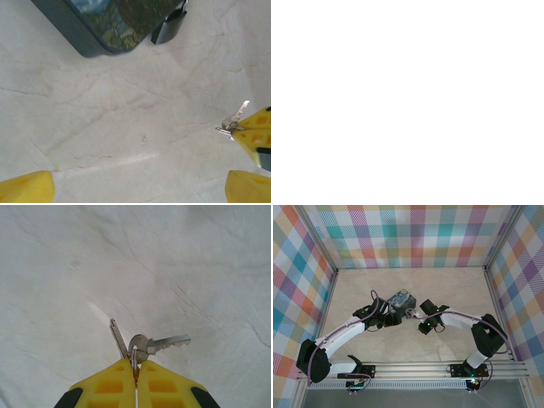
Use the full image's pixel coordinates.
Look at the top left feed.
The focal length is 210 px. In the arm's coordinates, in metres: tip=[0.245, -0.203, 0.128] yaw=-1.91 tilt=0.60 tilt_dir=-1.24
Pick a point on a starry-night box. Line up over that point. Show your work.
Starry-night box: pixel (98, 12)
Going straight down, the gripper lands at: (81, 131)
Error right in the image ≈ -0.006 m, after correcting for the viewing angle (in raw pixels, the point is right of the landing spot)
Error up in the image ≈ 0.083 m
Image right, in the arm's axes = (cos(yaw), sin(yaw)) = (cos(-1.91), sin(-1.91)) = (-0.333, -0.943)
Image up, in the arm's axes = (-sin(yaw), cos(yaw)) = (0.943, -0.333)
Move = error right × image right + error up × image up = -0.006 × (-0.333, -0.943) + 0.083 × (0.943, -0.333) = (0.080, -0.022) m
Target = tip + move = (0.245, -0.203) + (0.080, -0.022) = (0.325, -0.225) m
Length of the move = √(0.080² + (-0.022)²) = 0.083 m
Lined up before the move (within 0.02 m)? 0.083 ≥ 0.02, so no
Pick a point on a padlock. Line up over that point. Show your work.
Padlock: pixel (168, 24)
Going straight down, the gripper lands at: (81, 131)
Error right in the image ≈ 0.072 m
Error up in the image ≈ 0.096 m
Image right, in the arm's axes = (cos(yaw), sin(yaw)) = (cos(-1.91), sin(-1.91)) = (-0.333, -0.943)
Image up, in the arm's axes = (-sin(yaw), cos(yaw)) = (0.943, -0.333)
Move = error right × image right + error up × image up = 0.072 × (-0.333, -0.943) + 0.096 × (0.943, -0.333) = (0.067, -0.100) m
Target = tip + move = (0.245, -0.203) + (0.067, -0.100) = (0.312, -0.303) m
Length of the move = √(0.067² + (-0.100)²) = 0.120 m
Lined up before the move (within 0.02 m)? 0.120 ≥ 0.02, so no
